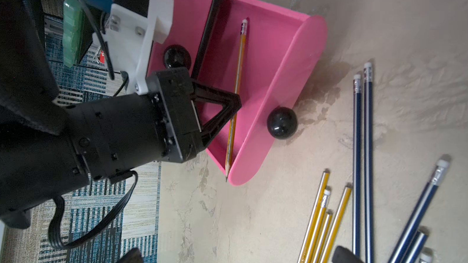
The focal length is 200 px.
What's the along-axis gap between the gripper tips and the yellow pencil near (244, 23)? 24.1 cm.
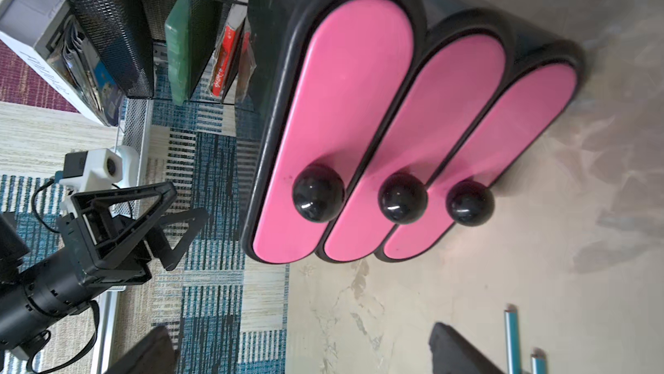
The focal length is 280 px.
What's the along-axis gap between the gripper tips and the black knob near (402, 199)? 8.7 cm.
